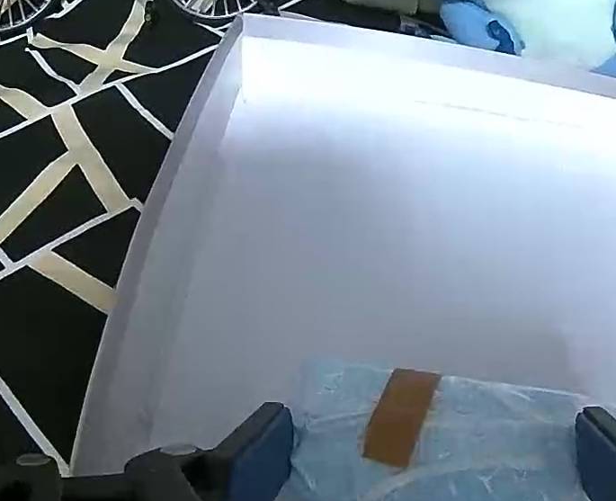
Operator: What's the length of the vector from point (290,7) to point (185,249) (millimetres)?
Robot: distance from point (290,7) to point (185,249) is roughly 188 millimetres
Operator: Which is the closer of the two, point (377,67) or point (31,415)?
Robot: Of point (377,67) and point (31,415), the one in front from the camera's view is point (31,415).
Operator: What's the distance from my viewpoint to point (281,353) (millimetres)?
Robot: The camera sees point (281,353) at a depth of 190 millimetres.
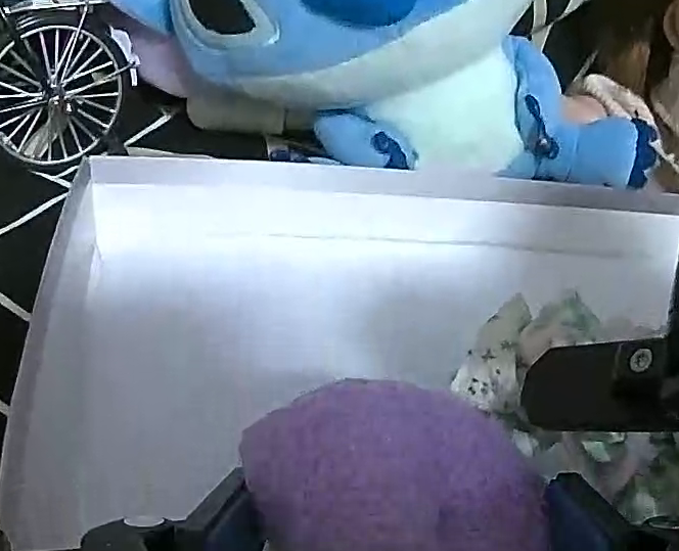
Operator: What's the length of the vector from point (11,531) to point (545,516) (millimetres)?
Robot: distance from point (11,531) to point (545,516) is roughly 102 millimetres
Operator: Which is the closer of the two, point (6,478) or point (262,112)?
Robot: Of point (6,478) and point (262,112), the one in front from the camera's view is point (6,478).
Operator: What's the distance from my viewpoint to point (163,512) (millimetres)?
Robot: The camera sees point (163,512) at a depth of 178 millimetres.
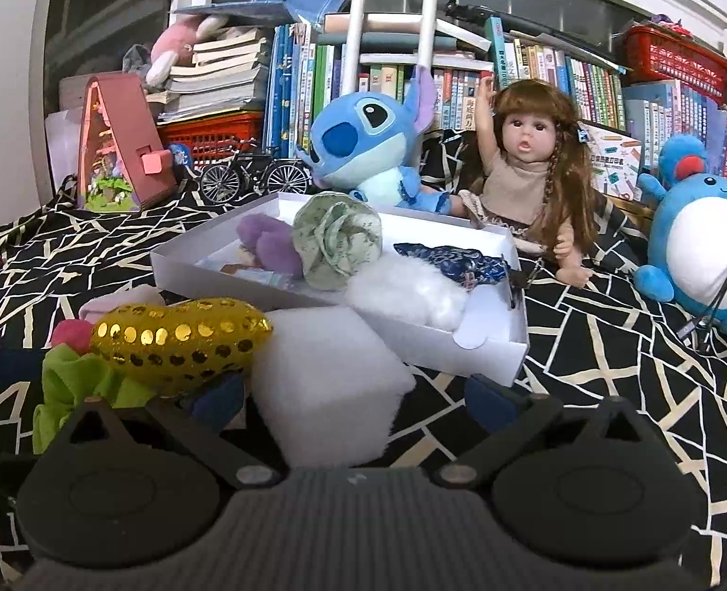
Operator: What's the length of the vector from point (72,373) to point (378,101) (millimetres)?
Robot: distance from point (72,373) to point (378,101) is roughly 406 millimetres
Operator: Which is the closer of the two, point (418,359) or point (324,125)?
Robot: Of point (418,359) and point (324,125), the one in front from the camera's view is point (418,359).
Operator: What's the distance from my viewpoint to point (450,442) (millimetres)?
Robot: The camera sees point (450,442) at a depth of 169 millimetres.
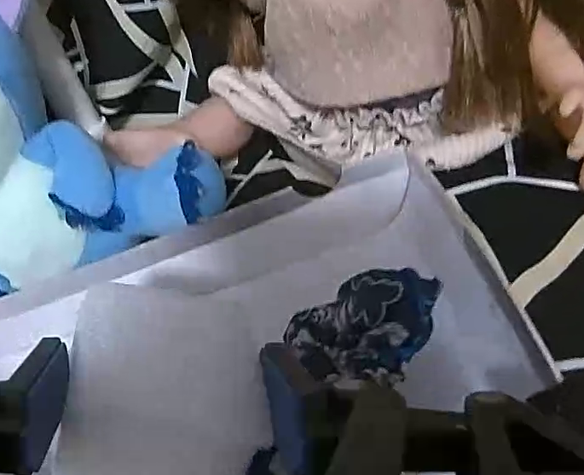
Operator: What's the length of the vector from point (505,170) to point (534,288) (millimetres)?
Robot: distance from point (505,170) to point (534,288) is roughly 63 millimetres
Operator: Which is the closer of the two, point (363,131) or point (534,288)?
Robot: Of point (363,131) and point (534,288), the one in front from the camera's view is point (534,288).
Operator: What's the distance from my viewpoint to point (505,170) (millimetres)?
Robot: The camera sees point (505,170) at a depth of 256 millimetres.
